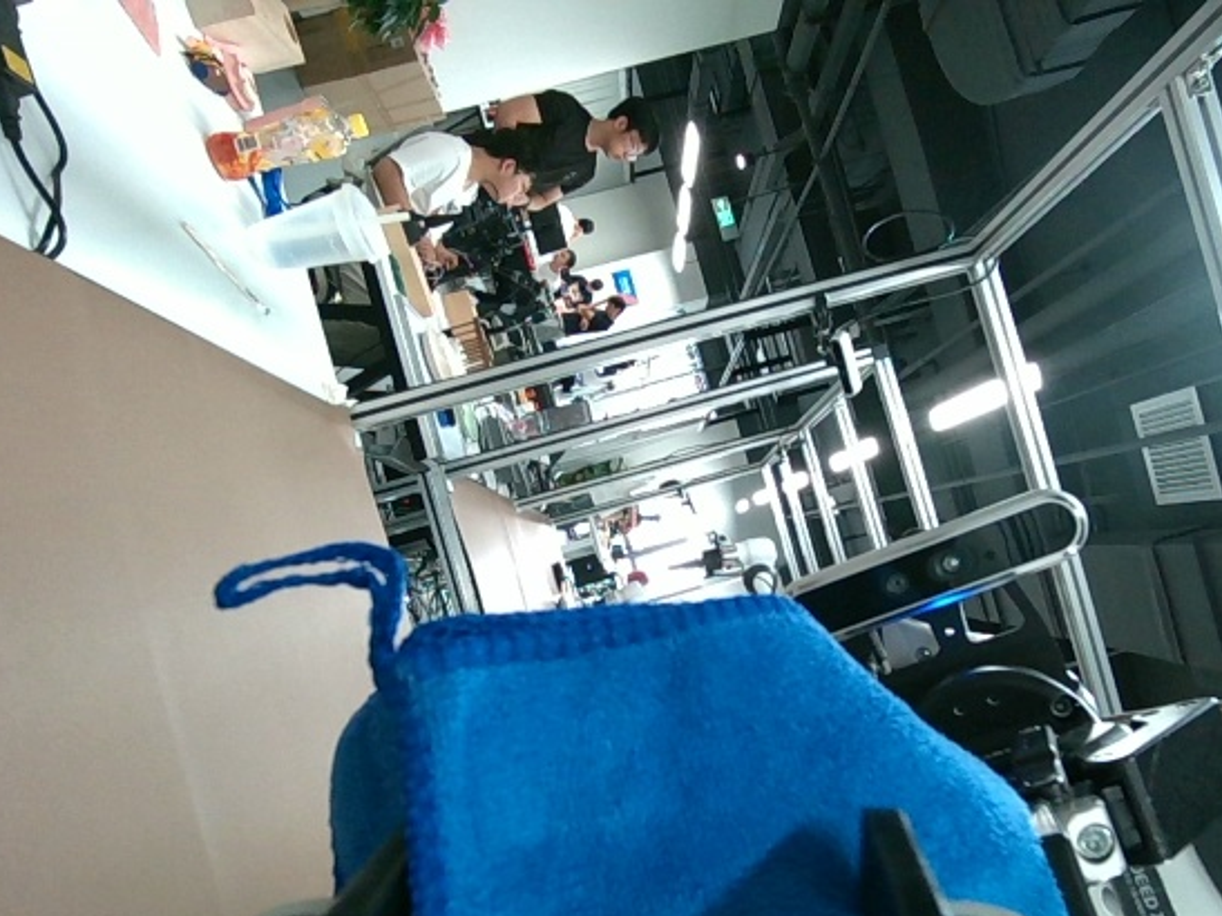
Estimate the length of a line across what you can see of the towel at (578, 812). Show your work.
Physical span: about 13.0 cm
Edges: (332, 816), (1024, 807)
Span in pixels = sqrt((1024 - 332)^2 + (816 - 807)^2) = 692 px
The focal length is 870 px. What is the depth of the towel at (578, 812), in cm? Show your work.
Depth = focal length * physical span / span in pixels = 870 * 13.0 / 692 = 16.3 cm
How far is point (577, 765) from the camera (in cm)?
15.1
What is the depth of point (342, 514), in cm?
131.7
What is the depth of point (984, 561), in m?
0.262
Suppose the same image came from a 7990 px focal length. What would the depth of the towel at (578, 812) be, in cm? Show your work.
Depth = focal length * physical span / span in pixels = 7990 * 13.0 / 692 = 150.1 cm
